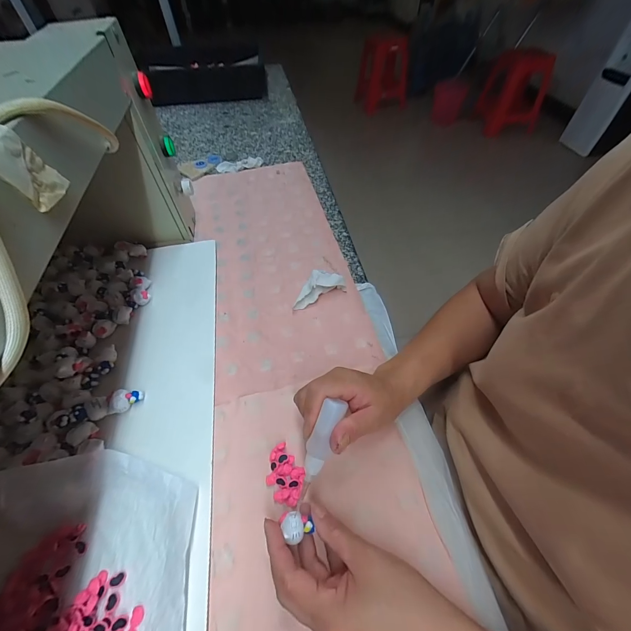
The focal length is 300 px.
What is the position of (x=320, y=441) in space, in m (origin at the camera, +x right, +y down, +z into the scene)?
(0.004, 0.107, 0.251)

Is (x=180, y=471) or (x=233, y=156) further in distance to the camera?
(x=233, y=156)

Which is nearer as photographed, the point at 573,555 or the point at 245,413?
the point at 573,555

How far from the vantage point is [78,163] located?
0.824ft

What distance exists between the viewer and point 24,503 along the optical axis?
0.267 meters

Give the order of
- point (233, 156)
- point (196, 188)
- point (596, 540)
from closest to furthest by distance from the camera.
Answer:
point (596, 540), point (196, 188), point (233, 156)

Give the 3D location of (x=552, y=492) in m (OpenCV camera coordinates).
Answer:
(0.178, 0.133, 0.223)

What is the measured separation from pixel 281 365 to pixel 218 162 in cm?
59.3

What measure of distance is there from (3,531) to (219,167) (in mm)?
718

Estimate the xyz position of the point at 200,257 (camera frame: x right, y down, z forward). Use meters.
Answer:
(-0.196, -0.098, 0.504)

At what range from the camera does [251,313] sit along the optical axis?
440 mm

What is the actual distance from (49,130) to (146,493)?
32.1cm

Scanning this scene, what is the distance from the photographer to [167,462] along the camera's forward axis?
11.90 inches

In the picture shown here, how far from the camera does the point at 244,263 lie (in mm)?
515

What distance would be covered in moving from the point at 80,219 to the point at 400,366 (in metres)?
0.524

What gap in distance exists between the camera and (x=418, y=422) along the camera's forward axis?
34.5 cm

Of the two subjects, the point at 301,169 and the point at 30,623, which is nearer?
the point at 30,623

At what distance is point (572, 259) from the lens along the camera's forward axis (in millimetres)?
231

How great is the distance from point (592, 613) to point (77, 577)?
381 mm

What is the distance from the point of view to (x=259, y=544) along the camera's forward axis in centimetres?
28.0

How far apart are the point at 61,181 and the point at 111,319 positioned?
242mm

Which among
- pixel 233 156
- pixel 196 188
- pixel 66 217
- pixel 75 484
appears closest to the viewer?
pixel 66 217

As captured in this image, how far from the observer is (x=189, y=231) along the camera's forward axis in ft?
1.768
